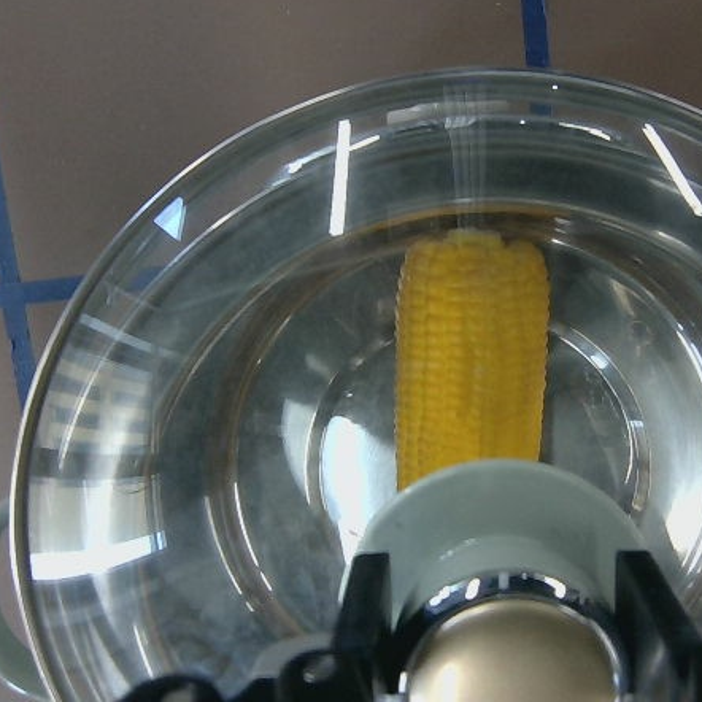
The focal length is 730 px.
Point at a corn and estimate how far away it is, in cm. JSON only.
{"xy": [472, 293], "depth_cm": 22.9}
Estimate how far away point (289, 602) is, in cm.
27.6
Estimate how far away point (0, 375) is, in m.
0.330
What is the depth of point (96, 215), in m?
0.319
